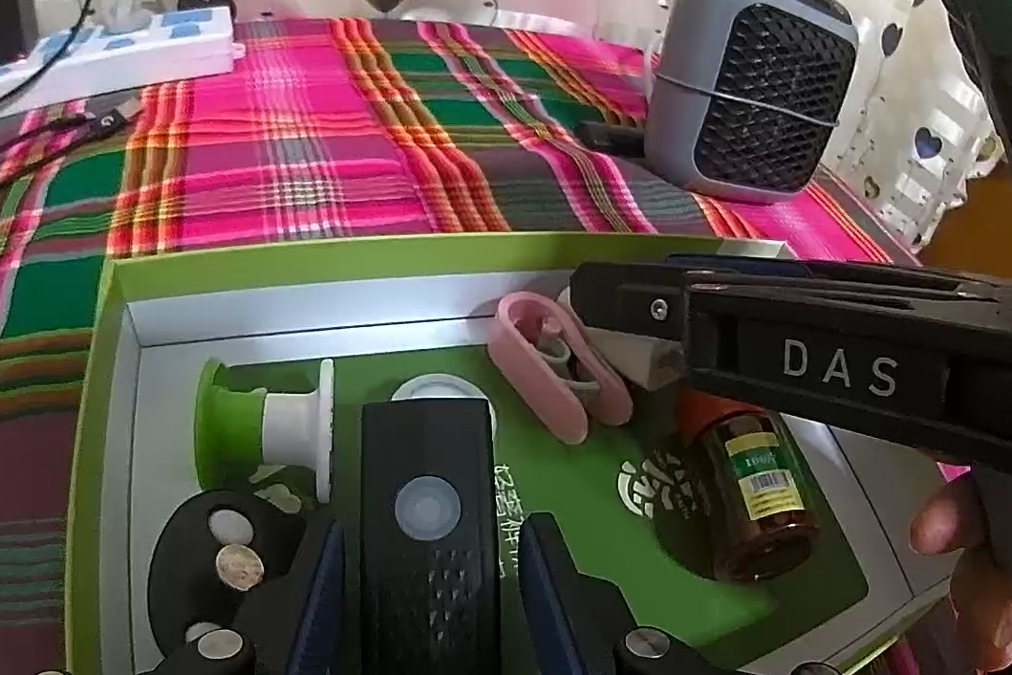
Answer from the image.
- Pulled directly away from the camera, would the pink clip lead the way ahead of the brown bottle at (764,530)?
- Yes.
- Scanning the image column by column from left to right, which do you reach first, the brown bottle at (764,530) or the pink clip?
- The pink clip.
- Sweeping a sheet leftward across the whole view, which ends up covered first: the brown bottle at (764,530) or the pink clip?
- The brown bottle.
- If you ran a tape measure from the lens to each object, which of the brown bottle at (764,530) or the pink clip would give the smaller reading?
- The brown bottle.
